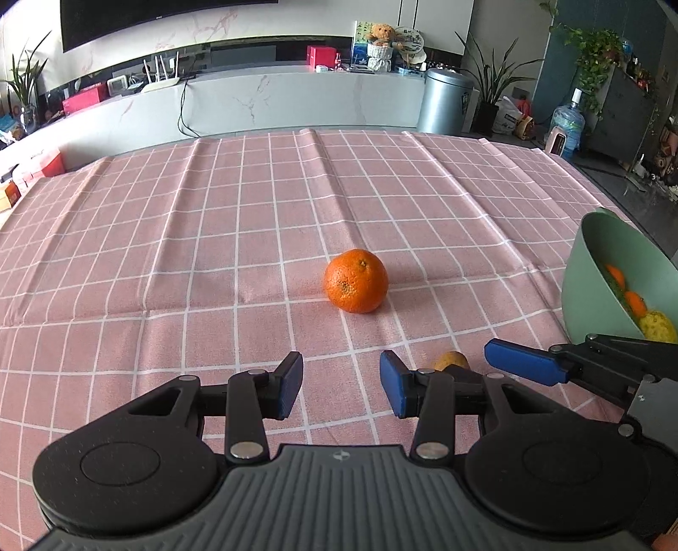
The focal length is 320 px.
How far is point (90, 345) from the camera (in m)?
0.186
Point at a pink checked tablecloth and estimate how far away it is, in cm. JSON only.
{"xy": [211, 237], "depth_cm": 27.9}
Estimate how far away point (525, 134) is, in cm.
186.5
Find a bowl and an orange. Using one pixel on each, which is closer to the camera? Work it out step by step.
Bowl: at (593, 288), depth ≈ 17.7 cm
Orange: at (357, 281), depth ≈ 21.2 cm
Comparison: 17.7 < 21.2
Closer to the camera: bowl
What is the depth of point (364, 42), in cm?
139.4
